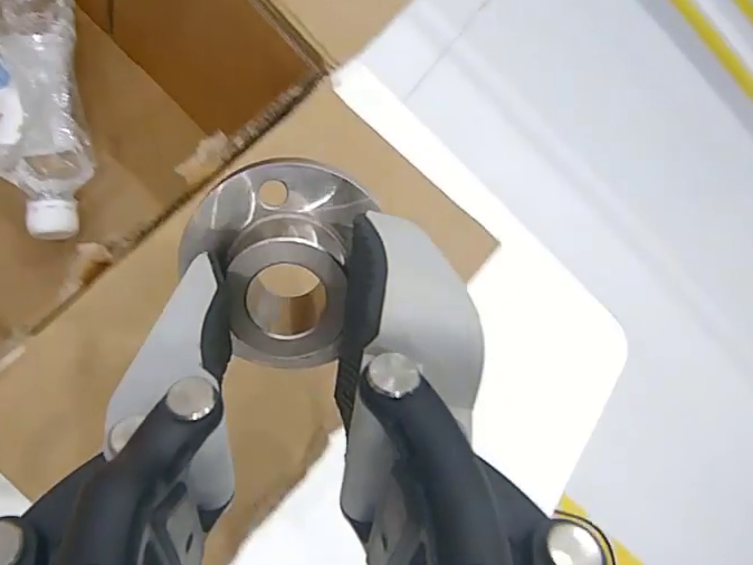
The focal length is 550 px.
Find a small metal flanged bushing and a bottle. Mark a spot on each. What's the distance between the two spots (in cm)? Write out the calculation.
Small metal flanged bushing: at (276, 221), depth ≈ 12.9 cm
Bottle: at (18, 0), depth ≈ 33.5 cm
Offset in the image plane ≈ 22.7 cm
Depth offset = 33.5 - 12.9 = 20.6 cm
Straight-line distance = sqrt(offset in the image plane^2 + depth offset^2) = sqrt(22.7^2 + 20.6^2) = 30.7 cm
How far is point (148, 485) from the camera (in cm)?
7.3
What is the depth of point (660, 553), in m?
1.226
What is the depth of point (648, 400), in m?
1.325
